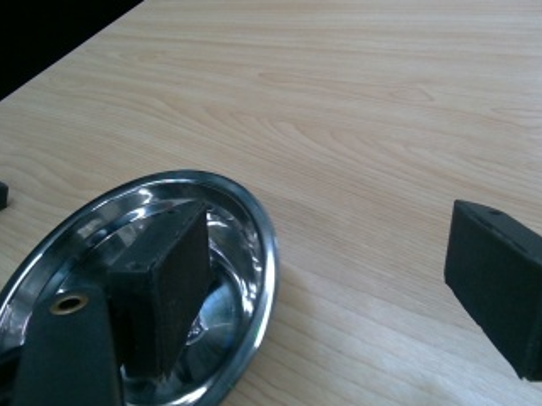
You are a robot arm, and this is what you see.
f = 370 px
Looking through the camera, the point at (278,164) is about 25.2 centimeters away.
The camera sees the bowl located at (234,246) at a depth of 18.5 centimeters.
The depth of the point at (353,288) is 18.0 centimeters.
